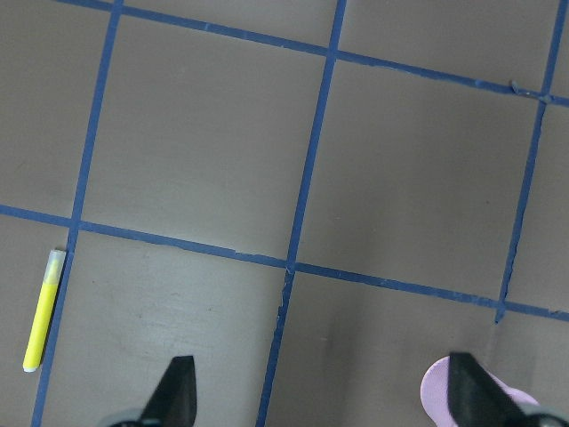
For alignment with the yellow pen, what lateral step should the arm take?
Answer: Left: 27.0 centimetres
Suppose you drive the end effector forward by 20 centimetres. Would you still come up short of the yellow pen? Write 1 for yes and 0 for no.
Answer: 1
